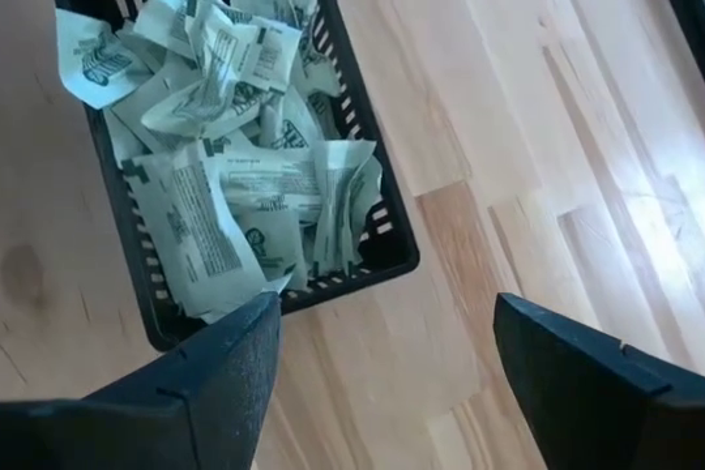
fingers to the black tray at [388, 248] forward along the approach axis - 0.082 meters.
